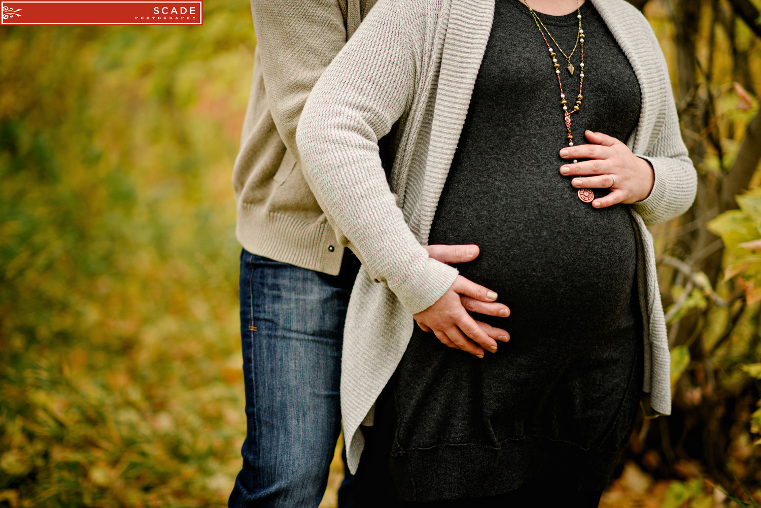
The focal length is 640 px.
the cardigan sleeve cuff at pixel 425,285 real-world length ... 100 millimeters
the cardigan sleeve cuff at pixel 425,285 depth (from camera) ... 1016 millimeters
